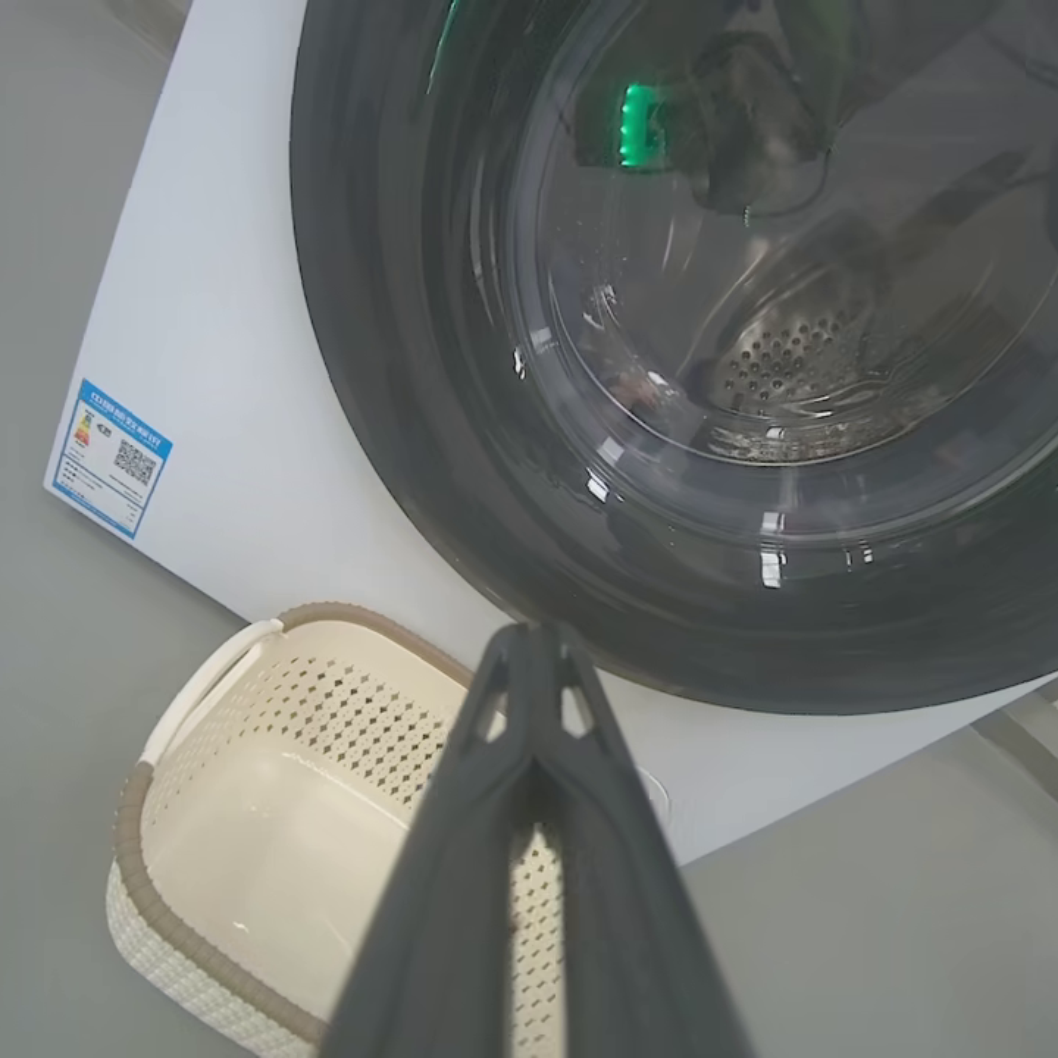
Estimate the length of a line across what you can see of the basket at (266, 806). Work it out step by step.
Real size ≈ 23.5 cm
Edge pixels: (184, 1006), (350, 606)
Apparent size = √((350 - 184)² + (1006 - 606)²) = 433 px
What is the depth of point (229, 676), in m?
0.410
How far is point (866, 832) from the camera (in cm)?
99.1
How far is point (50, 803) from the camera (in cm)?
42.8
